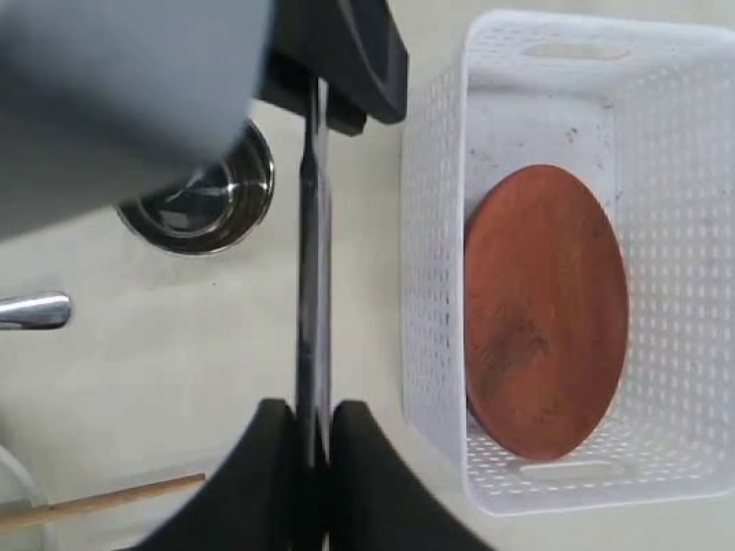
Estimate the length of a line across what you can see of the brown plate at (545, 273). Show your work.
Actual size: about 14.7 cm
Opposite edges: (546, 166), (546, 458)
Size in the image = 458 - 166 = 292 px
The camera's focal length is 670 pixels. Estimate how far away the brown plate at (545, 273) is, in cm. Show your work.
Depth = focal length * actual size / size in the image = 670 * 14.7 / 292 = 33.7 cm
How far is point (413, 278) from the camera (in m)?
0.348
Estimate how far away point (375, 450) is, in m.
0.096
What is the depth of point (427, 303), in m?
0.327
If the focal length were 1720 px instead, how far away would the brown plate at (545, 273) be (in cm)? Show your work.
Depth = focal length * actual size / size in the image = 1720 * 14.7 / 292 = 86.6 cm
